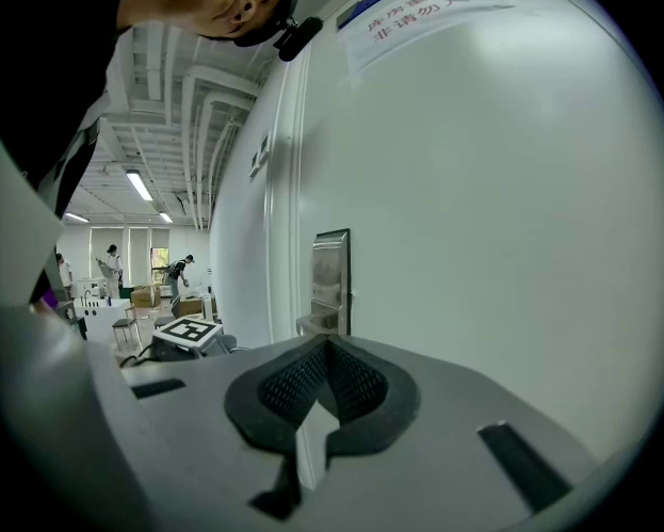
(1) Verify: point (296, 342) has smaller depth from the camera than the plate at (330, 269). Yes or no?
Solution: Yes
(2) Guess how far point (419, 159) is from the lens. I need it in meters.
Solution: 0.130 m
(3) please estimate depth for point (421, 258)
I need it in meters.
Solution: 0.141 m
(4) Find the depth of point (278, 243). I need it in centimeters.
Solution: 32.9 cm
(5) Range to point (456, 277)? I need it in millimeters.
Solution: 118 mm
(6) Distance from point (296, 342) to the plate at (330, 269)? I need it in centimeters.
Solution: 13.8 cm
